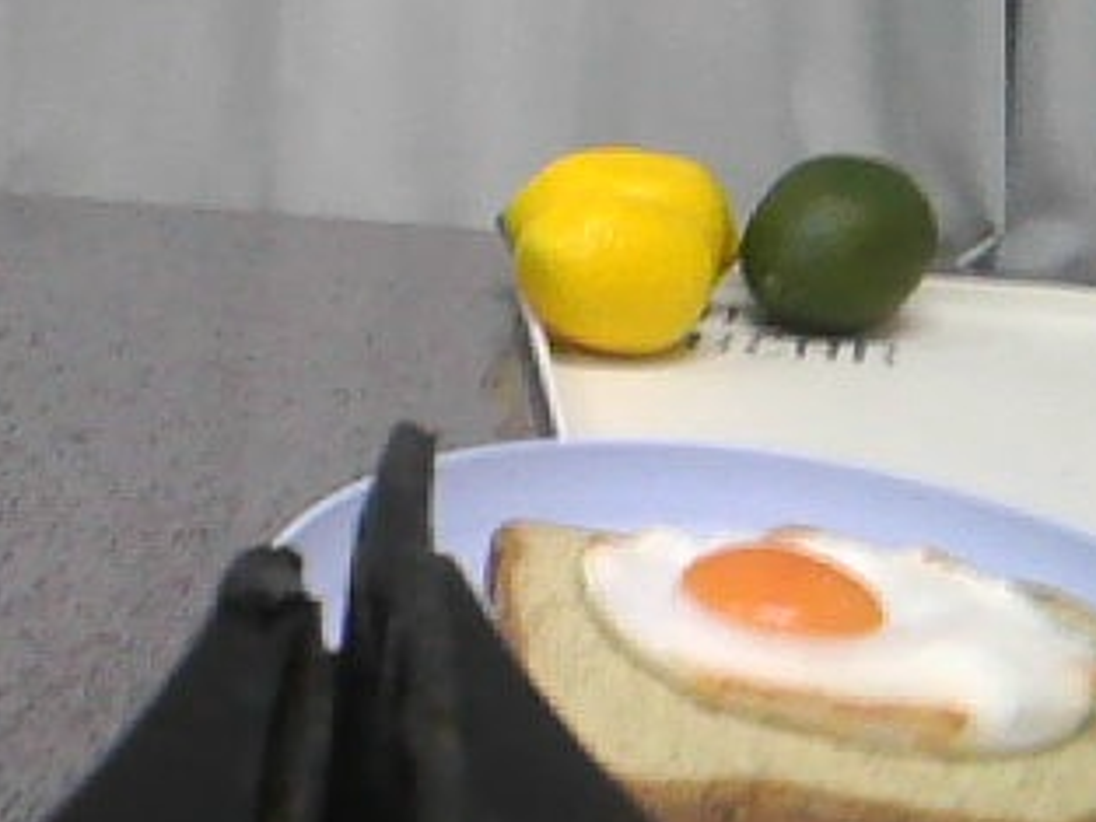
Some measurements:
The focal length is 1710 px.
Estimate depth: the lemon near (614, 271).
58.7 cm
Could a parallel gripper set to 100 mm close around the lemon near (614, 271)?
yes
